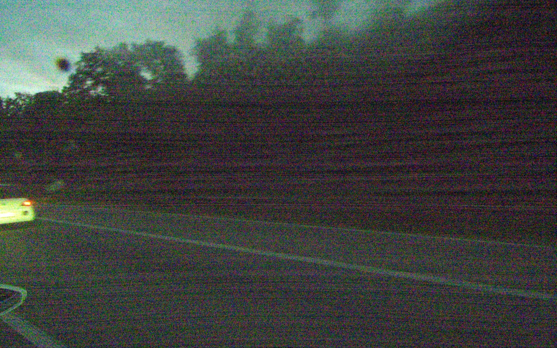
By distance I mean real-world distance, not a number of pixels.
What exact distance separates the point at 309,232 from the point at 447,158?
7.41 metres

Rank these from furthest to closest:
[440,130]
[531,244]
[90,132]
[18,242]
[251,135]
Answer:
1. [90,132]
2. [251,135]
3. [440,130]
4. [18,242]
5. [531,244]

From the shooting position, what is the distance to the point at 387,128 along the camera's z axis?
43.5ft

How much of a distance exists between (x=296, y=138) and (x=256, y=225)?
717cm

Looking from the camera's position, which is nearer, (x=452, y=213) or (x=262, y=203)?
(x=452, y=213)

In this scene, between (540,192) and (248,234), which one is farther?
(540,192)

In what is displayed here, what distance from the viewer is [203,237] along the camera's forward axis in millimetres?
7697

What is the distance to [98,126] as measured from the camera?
28.6 metres

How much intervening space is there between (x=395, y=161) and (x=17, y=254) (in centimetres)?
1298

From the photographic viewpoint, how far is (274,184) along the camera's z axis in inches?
637

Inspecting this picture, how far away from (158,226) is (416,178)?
10.5 m

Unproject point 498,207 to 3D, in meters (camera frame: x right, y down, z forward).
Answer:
(6.73, 0.82, 8.73)

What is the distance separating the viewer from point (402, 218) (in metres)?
9.33

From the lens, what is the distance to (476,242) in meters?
7.07

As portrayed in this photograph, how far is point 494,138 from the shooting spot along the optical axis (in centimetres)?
1111

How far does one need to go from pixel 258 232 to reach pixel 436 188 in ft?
26.2

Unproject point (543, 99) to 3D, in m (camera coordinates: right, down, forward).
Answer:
(9.83, -2.85, 10.59)

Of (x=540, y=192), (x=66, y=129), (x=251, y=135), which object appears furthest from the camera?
(x=66, y=129)

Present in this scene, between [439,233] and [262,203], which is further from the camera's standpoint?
[262,203]

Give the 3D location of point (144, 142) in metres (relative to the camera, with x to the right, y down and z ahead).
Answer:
(-11.11, -2.95, 23.53)

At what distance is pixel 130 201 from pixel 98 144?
14.5 meters

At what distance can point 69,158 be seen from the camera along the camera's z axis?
30416mm

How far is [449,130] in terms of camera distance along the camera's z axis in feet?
39.1
